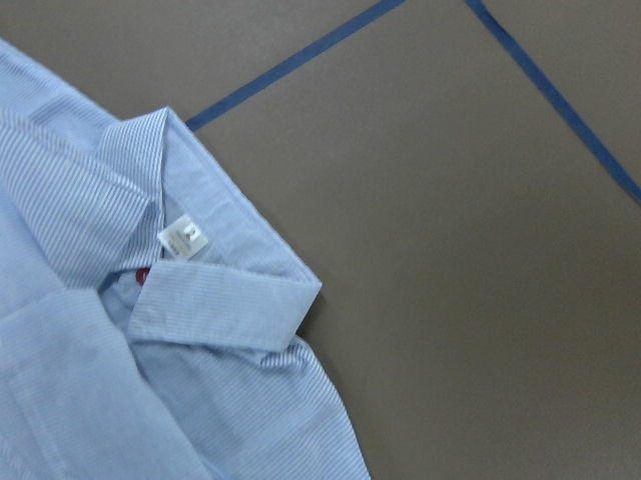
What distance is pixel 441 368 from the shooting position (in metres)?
0.279

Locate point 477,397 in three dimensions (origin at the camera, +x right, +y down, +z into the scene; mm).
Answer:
(92, 95, 275)

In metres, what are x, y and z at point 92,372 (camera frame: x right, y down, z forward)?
(-0.133, 0.078, 0.269)

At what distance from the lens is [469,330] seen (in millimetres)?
282

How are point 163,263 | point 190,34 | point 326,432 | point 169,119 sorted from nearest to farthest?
point 326,432 → point 163,263 → point 169,119 → point 190,34

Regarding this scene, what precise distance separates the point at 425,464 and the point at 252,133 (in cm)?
23.4

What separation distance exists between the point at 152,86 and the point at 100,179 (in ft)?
0.260

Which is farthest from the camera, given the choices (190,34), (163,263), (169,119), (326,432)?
(190,34)

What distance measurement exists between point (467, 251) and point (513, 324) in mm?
52

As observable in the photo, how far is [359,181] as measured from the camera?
0.304 metres

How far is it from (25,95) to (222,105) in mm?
136

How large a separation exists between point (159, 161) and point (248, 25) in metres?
0.118

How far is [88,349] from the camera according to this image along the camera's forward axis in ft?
0.893

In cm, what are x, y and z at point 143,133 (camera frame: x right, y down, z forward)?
(-11.7, -6.9, 30.4)

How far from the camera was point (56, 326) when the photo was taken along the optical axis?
0.276m

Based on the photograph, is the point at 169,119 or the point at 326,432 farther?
the point at 169,119

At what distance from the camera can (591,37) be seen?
31.5cm

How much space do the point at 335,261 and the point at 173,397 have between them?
12.8 cm

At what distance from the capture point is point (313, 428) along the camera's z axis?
26.7 centimetres

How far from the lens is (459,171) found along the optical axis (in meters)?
0.302

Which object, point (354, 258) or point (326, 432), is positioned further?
point (354, 258)

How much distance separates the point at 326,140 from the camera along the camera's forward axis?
0.311m

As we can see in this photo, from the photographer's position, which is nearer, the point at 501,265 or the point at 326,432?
the point at 326,432
